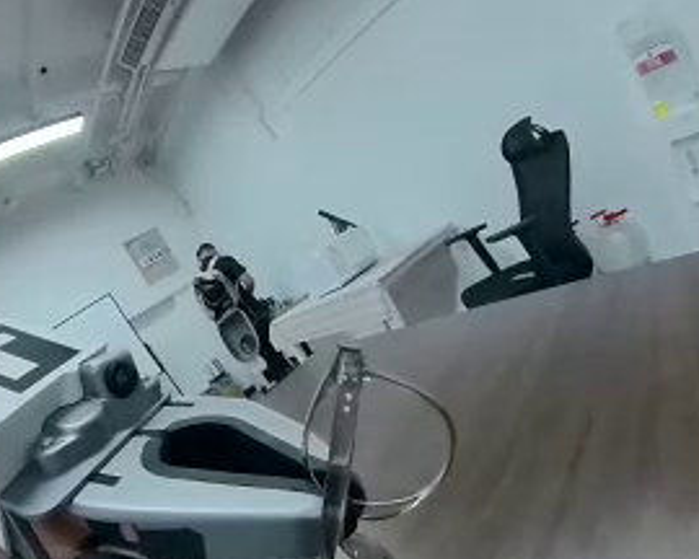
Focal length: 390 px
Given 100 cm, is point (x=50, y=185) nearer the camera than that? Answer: no
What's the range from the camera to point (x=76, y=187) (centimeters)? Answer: Somewhere near 372.8 cm.
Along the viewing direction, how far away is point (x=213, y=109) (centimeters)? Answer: The camera is 362.3 cm from point (x=213, y=109).
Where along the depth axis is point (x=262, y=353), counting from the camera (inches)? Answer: Somewhere near 127.5 in.
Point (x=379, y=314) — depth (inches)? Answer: The depth is 81.6 in.
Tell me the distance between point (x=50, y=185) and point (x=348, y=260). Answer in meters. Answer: roughly 3.415 m
